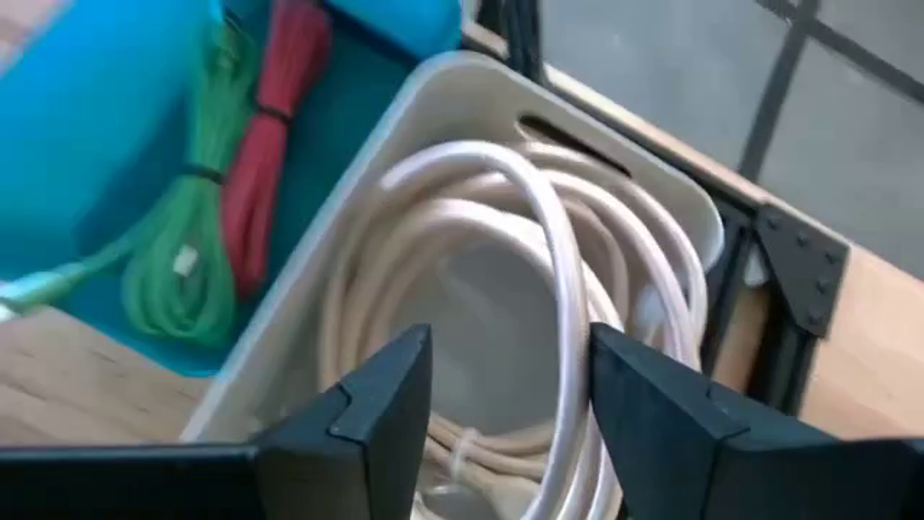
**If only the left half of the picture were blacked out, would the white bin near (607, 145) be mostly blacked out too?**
no

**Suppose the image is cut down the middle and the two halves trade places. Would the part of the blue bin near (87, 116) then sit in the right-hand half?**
yes

